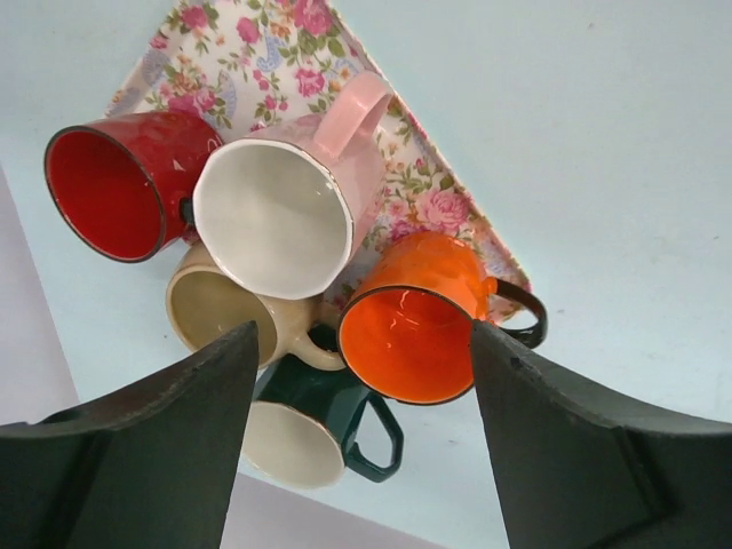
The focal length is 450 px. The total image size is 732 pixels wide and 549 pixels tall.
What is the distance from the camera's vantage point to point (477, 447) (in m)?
0.410

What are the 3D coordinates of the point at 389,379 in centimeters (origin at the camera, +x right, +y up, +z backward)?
(1.3, -6.6, -29.3)

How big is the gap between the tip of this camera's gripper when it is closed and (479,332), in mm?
38

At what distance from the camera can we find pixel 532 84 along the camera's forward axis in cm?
25.5

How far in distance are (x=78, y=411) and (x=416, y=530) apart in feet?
1.659

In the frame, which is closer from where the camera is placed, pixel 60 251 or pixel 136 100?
pixel 136 100

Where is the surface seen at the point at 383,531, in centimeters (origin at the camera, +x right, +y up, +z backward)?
(1.6, -29.9, -52.3)

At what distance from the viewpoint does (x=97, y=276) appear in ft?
1.448

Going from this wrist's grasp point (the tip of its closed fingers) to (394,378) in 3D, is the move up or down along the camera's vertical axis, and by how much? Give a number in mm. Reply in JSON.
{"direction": "down", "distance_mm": 48}

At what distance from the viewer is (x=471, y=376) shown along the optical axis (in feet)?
0.859

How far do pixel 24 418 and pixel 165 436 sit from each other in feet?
1.897

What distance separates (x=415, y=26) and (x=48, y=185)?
9.73 inches

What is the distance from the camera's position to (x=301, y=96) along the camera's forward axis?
29.4 cm

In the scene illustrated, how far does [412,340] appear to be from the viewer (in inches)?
12.78

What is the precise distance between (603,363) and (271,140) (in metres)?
0.283

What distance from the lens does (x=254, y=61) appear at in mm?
291

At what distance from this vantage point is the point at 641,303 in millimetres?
300

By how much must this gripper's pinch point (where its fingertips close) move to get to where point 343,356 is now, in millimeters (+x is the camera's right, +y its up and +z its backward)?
(-15, -31, -129)

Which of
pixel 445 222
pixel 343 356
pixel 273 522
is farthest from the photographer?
pixel 273 522

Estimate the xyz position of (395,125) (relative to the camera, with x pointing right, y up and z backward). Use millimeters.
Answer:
(16, 98, -287)

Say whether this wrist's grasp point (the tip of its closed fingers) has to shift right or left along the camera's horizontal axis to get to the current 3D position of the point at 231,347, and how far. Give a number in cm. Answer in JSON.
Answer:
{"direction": "left", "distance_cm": 3.5}

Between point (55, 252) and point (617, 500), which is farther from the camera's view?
point (55, 252)

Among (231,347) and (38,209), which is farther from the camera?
(38,209)

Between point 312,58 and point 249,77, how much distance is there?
4.8cm

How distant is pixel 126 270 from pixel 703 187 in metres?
0.461

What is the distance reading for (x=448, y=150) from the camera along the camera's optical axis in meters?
0.286

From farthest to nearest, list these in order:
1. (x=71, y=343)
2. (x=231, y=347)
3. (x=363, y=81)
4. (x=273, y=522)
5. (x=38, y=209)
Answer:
1. (x=273, y=522)
2. (x=71, y=343)
3. (x=38, y=209)
4. (x=363, y=81)
5. (x=231, y=347)
